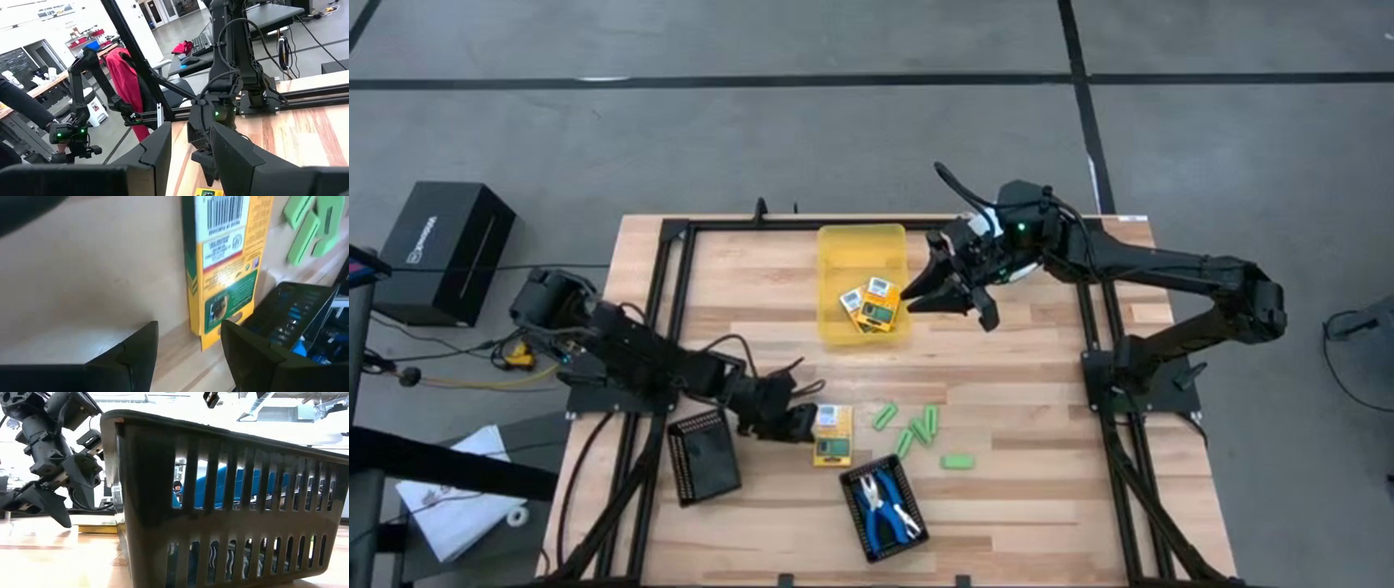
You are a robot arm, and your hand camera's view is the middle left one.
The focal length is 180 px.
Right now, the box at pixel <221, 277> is 4.0 centimetres from the gripper tips.
